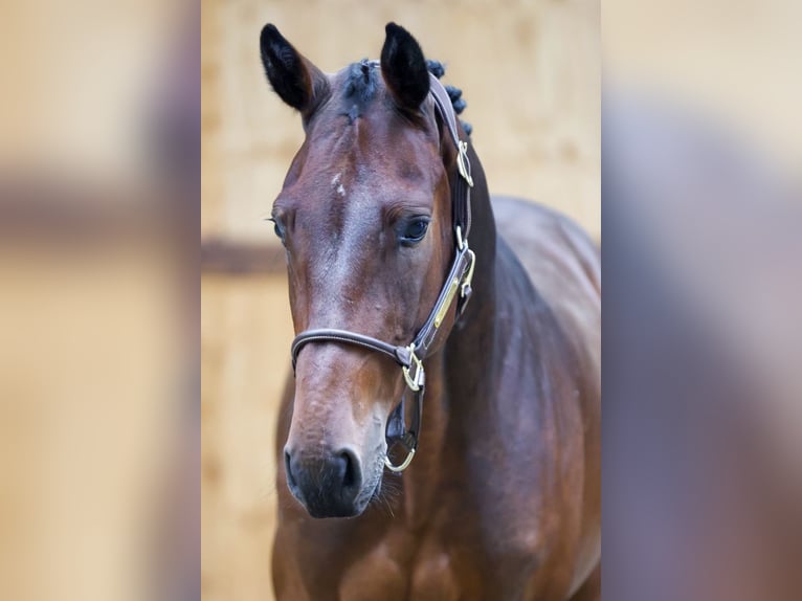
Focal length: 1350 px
the metal buckle at <469, 275> z distance from camera:
1.9m
